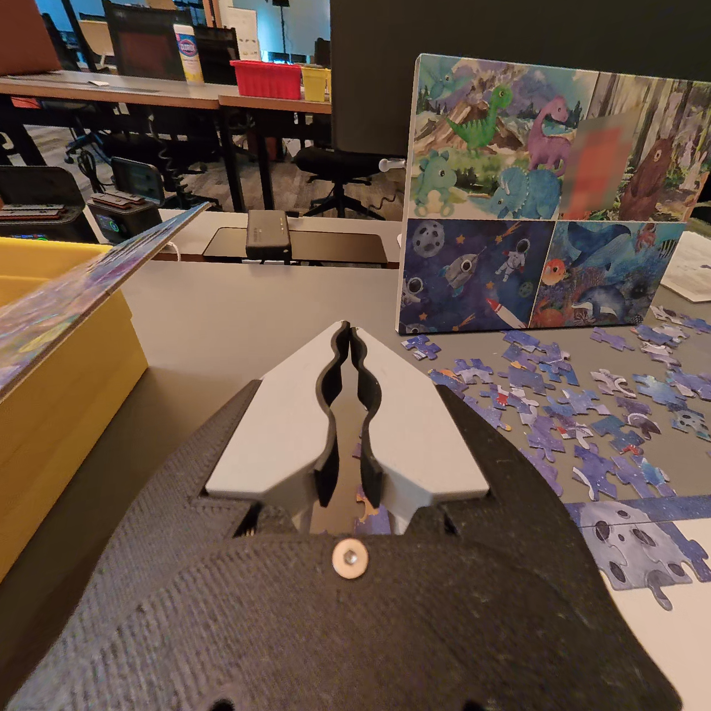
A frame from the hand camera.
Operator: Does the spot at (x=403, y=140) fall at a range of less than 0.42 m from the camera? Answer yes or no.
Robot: Yes
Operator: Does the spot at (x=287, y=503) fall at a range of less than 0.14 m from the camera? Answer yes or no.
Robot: Yes
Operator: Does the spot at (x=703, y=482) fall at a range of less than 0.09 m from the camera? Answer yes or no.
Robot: No
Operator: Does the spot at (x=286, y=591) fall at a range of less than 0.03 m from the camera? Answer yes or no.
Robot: No
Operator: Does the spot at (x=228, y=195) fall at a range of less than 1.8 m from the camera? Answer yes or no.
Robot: No
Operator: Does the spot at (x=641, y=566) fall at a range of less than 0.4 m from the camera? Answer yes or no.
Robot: Yes
